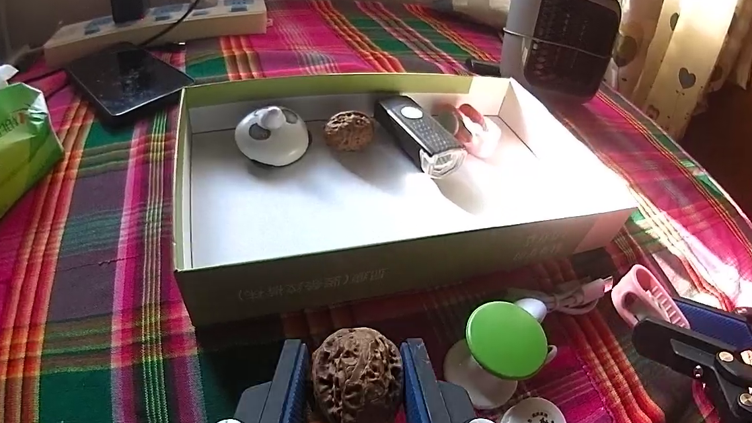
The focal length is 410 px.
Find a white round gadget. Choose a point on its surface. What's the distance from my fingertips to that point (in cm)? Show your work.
Where the fingertips would meet: at (351, 354), depth ≈ 13.1 cm
White round gadget: at (270, 137), depth ≈ 22.0 cm
Forward = object depth - fingertip depth = 22.0 - 13.1 = 8.9 cm
Right of the fingertips ≈ -4.6 cm
Down from the fingertips ≈ -9.7 cm
Distance = sqrt(forward^2 + right^2 + down^2) = sqrt(8.9^2 + (-4.6)^2 + (-9.7)^2) = 13.9 cm
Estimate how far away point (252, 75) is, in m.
0.30
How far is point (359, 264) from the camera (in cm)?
15.5
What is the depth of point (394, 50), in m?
0.38
